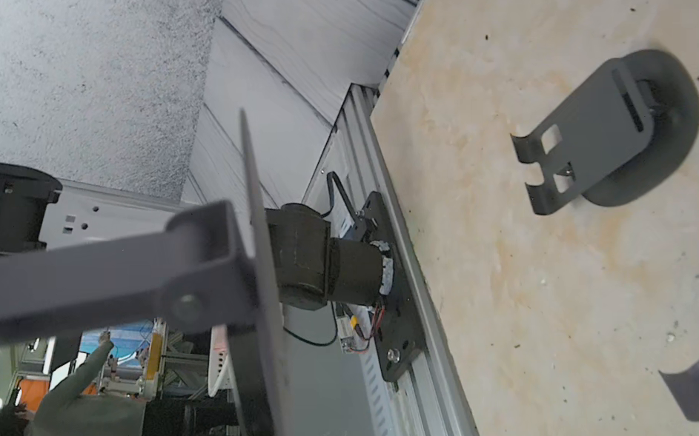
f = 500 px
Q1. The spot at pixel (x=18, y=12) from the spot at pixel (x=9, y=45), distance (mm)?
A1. 47mm

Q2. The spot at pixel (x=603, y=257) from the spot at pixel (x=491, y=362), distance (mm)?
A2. 116mm

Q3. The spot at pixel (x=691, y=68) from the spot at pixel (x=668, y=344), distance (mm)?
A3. 134mm

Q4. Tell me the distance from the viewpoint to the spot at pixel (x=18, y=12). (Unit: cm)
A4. 55.9cm

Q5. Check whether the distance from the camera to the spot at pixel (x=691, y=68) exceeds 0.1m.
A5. Yep

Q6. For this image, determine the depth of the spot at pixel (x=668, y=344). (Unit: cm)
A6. 26.8cm

